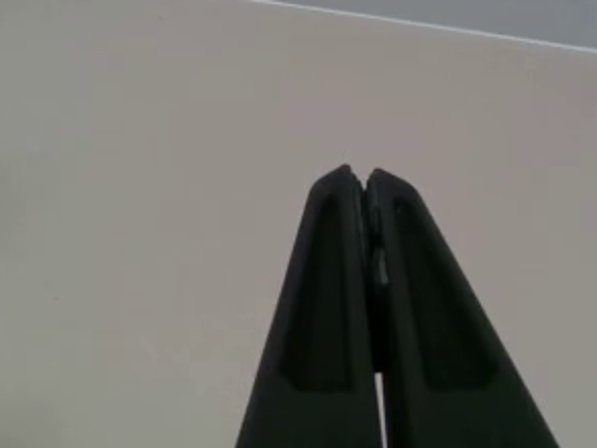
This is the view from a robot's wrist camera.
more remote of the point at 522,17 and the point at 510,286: the point at 522,17
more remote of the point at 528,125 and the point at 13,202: the point at 528,125
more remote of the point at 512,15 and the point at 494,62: the point at 512,15
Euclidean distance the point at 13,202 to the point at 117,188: 7 centimeters
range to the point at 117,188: 45 centimeters
